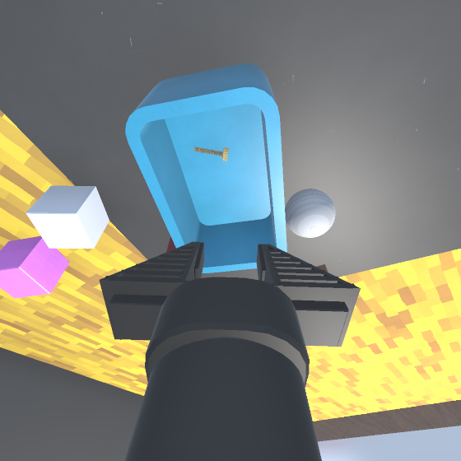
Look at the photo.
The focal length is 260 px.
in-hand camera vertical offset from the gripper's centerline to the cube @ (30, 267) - Down by 5.4 centimetres
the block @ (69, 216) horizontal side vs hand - Left
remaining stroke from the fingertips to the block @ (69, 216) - 3.6 centimetres
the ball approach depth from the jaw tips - 3.8 centimetres
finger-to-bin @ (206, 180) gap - 7.5 centimetres
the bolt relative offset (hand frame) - Left by 1.3 centimetres; up by 5.0 centimetres; forward by 5.5 centimetres
